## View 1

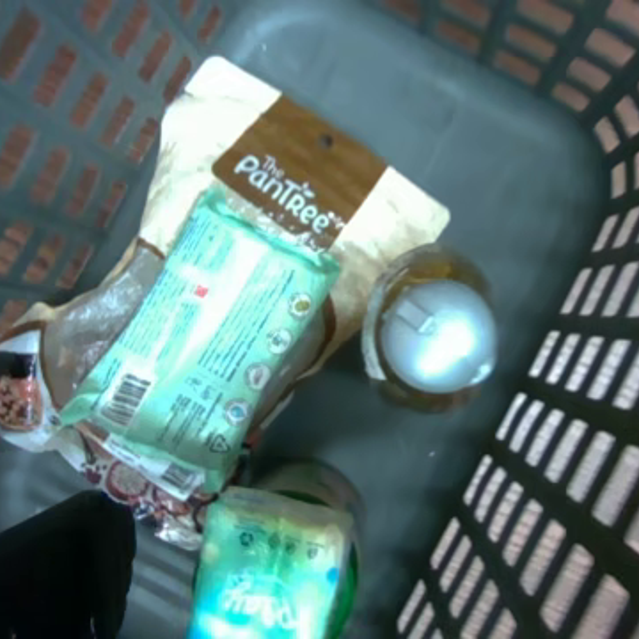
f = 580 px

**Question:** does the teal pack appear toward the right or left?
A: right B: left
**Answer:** B

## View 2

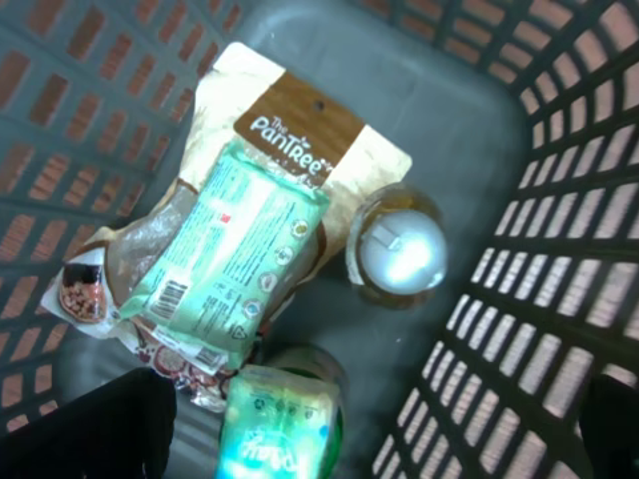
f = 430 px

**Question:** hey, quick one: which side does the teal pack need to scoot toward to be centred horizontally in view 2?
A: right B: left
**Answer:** A

